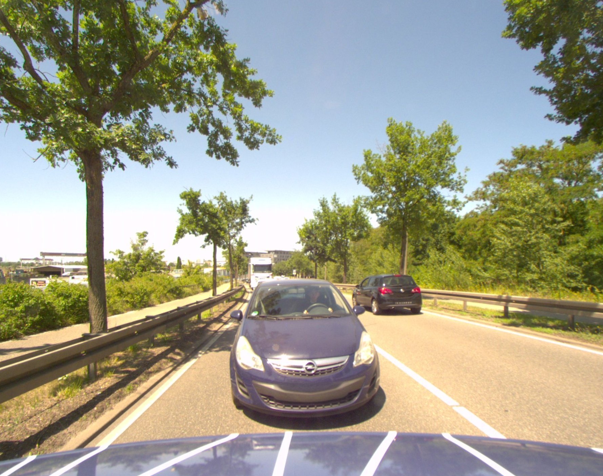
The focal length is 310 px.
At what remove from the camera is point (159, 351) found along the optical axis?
6099 millimetres

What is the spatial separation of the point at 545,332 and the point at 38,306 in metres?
12.8

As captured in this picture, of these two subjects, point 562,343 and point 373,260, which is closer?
point 562,343

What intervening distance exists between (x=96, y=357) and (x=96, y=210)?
2756 mm

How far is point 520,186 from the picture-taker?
19206mm

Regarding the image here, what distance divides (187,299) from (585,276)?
83.8 feet

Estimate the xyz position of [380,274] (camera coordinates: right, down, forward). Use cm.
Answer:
(1010, 493, 4005)

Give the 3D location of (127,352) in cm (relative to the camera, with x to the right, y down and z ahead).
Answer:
(-263, 172, 433)

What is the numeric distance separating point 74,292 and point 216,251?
8245mm

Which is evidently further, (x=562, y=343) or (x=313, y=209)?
(x=313, y=209)

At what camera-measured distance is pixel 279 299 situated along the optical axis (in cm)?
434

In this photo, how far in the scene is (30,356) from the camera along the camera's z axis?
566cm

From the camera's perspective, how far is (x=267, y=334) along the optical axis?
3564 mm

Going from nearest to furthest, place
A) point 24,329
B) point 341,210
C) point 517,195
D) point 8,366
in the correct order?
point 8,366 < point 24,329 < point 517,195 < point 341,210

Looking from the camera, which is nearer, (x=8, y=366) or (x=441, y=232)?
(x=8, y=366)

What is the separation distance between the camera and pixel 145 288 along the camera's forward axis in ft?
52.0

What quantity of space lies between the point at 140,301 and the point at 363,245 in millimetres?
51638

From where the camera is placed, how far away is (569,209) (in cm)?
2281

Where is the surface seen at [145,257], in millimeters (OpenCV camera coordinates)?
(-11329, 1398, 21647)

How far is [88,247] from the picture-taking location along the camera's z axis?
507 cm

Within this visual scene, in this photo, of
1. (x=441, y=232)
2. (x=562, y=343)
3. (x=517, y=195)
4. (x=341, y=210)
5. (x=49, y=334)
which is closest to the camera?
(x=562, y=343)

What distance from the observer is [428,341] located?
23.6 feet

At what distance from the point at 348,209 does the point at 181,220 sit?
16.0 meters
